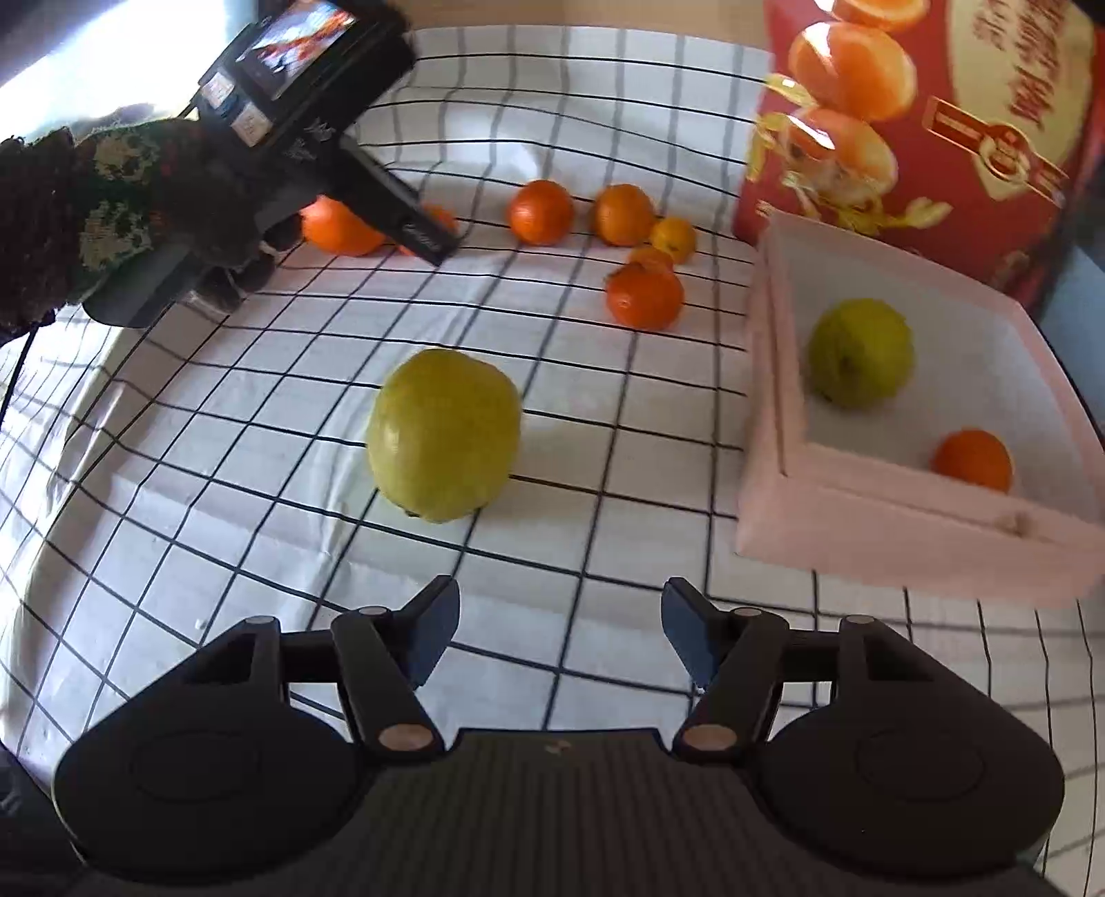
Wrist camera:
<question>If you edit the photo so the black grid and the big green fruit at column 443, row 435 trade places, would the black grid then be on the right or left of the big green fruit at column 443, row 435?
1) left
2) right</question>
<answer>1</answer>
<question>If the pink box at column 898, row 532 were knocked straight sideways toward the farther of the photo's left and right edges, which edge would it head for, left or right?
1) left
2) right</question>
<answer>1</answer>
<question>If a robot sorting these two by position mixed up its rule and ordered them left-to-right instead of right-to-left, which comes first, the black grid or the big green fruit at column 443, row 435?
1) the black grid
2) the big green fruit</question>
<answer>2</answer>
